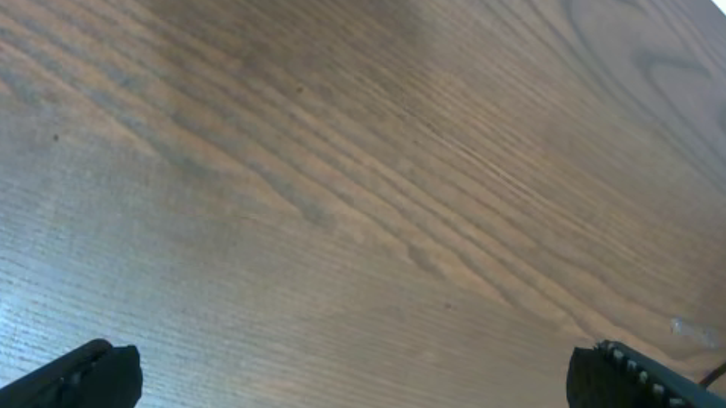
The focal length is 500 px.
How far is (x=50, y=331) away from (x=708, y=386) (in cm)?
59.0

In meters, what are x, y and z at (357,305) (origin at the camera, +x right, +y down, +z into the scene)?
(-0.003, 0.066, 0.322)

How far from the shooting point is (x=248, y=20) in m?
0.279

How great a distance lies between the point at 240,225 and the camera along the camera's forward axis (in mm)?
285

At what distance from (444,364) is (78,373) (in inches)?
12.05

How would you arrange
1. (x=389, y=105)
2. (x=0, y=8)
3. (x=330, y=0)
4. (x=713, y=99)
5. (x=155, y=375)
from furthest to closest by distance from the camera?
(x=713, y=99)
(x=389, y=105)
(x=330, y=0)
(x=155, y=375)
(x=0, y=8)

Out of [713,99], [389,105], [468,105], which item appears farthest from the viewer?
[713,99]

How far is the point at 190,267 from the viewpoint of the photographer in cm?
27.4

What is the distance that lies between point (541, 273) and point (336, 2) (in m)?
0.256

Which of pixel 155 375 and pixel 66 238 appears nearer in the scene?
pixel 66 238

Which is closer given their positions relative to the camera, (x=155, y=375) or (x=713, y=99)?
(x=155, y=375)

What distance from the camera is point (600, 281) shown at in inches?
16.75

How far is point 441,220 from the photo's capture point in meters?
0.347

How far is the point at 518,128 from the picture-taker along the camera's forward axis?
1.226 feet

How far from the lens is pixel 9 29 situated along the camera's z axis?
229mm

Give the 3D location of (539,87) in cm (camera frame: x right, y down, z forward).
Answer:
(13.7, -9.1, 38.1)

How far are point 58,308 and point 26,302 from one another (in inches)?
0.56

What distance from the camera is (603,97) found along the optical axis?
0.414 m

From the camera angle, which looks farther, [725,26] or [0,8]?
[725,26]

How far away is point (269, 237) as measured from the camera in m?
0.293

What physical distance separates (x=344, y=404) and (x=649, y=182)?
0.334 meters

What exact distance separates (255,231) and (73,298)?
0.099 m

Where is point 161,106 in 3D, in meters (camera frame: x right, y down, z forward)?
(-0.108, -0.052, 0.262)
